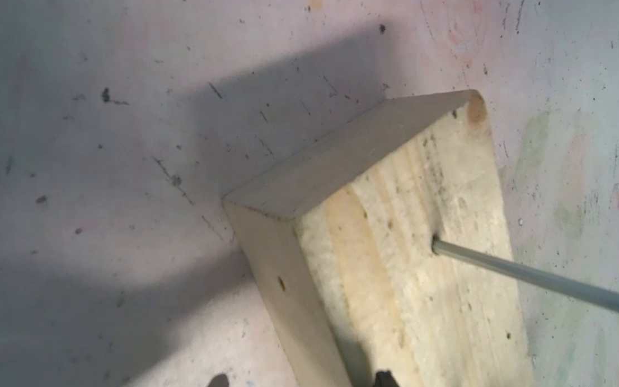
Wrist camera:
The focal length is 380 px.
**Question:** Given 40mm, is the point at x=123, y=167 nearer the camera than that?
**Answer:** no

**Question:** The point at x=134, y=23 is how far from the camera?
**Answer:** Close to 91mm.

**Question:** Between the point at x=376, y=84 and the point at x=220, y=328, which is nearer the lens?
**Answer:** That's the point at x=220, y=328.

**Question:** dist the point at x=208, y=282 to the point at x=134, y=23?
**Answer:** Around 69mm, point to point.

